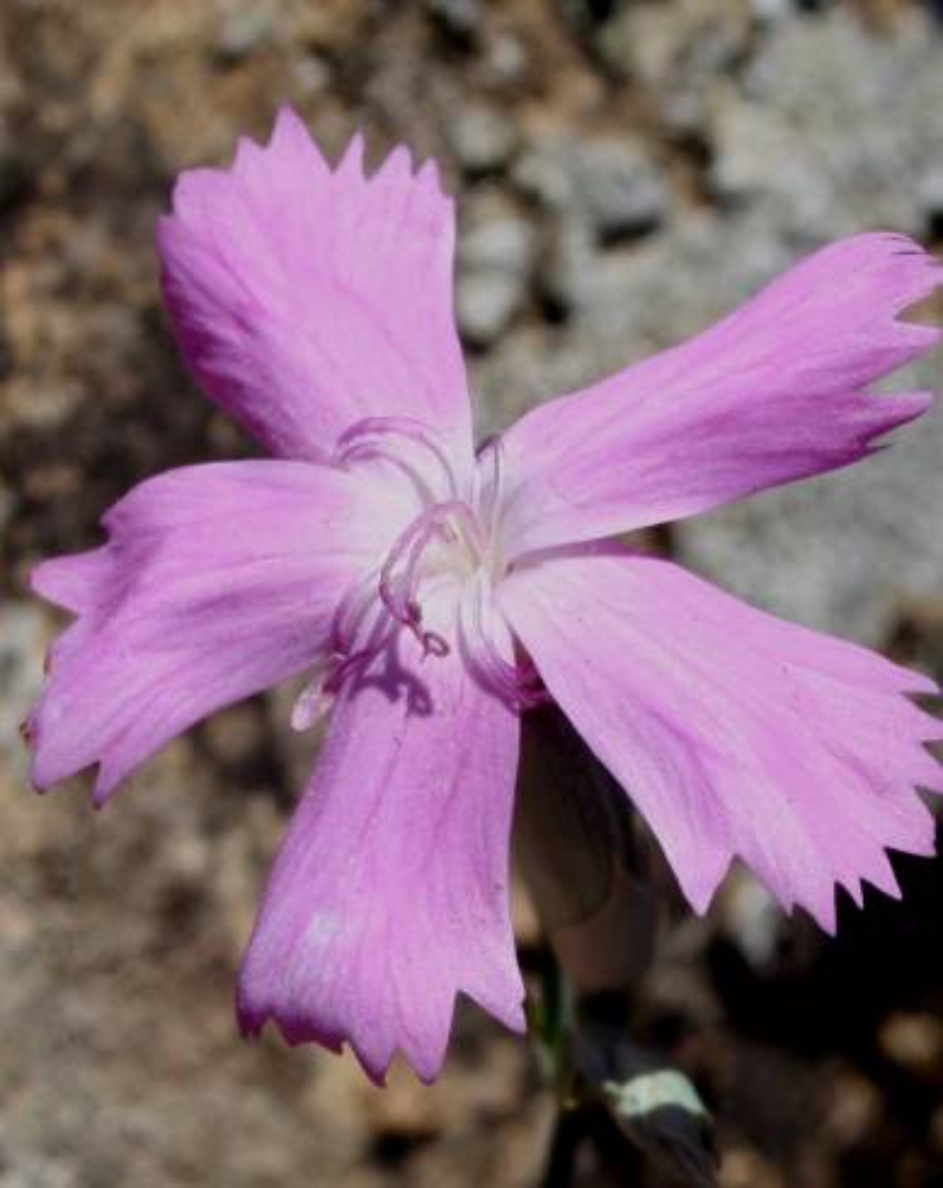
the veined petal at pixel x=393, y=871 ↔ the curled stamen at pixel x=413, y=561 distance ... 0.4 inches
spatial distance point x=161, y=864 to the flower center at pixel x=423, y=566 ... 1.3 inches
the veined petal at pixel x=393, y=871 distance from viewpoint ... 3.3 inches
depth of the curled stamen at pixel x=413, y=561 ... 3.4 inches
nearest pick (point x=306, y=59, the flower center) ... the flower center
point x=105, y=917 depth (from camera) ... 4.6 inches
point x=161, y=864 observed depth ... 4.7 inches
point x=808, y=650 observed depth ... 3.3 inches
